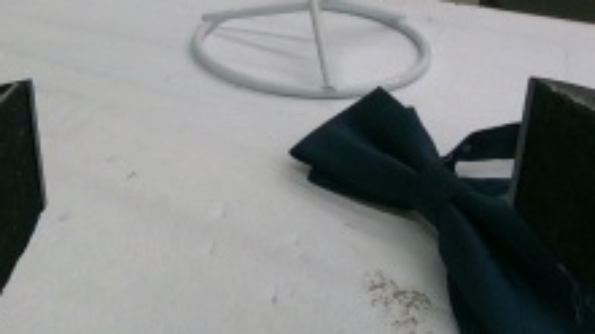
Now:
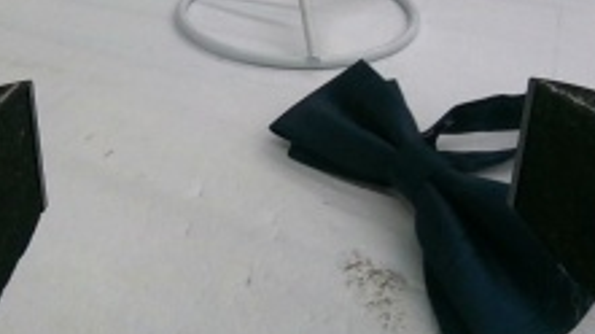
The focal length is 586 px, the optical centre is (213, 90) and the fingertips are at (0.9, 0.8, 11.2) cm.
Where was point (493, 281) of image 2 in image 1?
[519, 300]
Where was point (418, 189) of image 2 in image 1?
[441, 211]
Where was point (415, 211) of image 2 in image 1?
[438, 233]
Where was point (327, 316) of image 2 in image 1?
out of view
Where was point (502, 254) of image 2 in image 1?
[527, 274]
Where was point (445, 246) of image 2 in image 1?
[470, 266]
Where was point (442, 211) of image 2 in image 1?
[466, 231]
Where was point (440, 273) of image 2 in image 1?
[466, 292]
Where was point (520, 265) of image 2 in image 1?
[546, 284]
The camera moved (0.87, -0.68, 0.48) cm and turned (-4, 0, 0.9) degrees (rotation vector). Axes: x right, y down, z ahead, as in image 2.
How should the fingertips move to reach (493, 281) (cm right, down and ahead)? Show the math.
In image 1: (519, 300)
Lens distortion: small
Corrected for the turn = (519, 300) rotated by (4, 0, -0.9) degrees = (515, 250)
Shift in y = 250 − 281 = -31 px
Pixels from centre = 250 − 90 = 160 px
Depth = (focal length × move down − pixels from centre × move ahead) ÷ shift = (586 × (-0.68) − 160 × 0.48) ÷ (-31) = (-398.48 − 76.8) ÷ (-31) = -475.28 ÷ (-31) = 15.3 cm
Right of the camera = (x − centre x) × depth ÷ focal length = (493 − 213) × 15.3 ÷ 586 = 7.3 cm
Down from the camera = (y − centre y) × depth ÷ focal length = (281 − 90) × 15.3 ÷ 586 = 5.0 cm
Offset = (right, down, depth) − fingertips = (7.3, 5.0, 15.3) − (0.9, 0.8, 11.2) = (6.4, 4.2, 4.1) cm
Is that point where the fingertips would close? no
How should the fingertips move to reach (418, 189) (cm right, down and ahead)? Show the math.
In image 1: (441, 211)
Lens distortion: small
Corrected for the turn = (441, 211) rotated by (4, 0, -0.9) degrees = (440, 165)
Shift in y = 165 − 189 = -24 px
Pixels from centre = 165 − 90 = 75 px
Depth = (focal length × move down − pixels from centre × move ahead) ÷ shift = (586 × (-0.68) − 75 × 0.48) ÷ (-24) = (-398.48 − 36) ÷ (-24) = -434.48 ÷ (-24) = 18.1 cm
Right of the camera = (x − centre x) × depth ÷ focal length = (418 − 213) × 18.1 ÷ 586 = 6.3 cm
Down from the camera = (y − centre y) × depth ÷ focal length = (189 − 90) × 18.1 ÷ 586 = 3.1 cm
Offset = (right, down, depth) − fingertips = (6.3, 3.1, 18.1) − (0.9, 0.8, 11.2) = (5.4, 2.3, 6.9) cm
Is that point where the fingertips would close? no
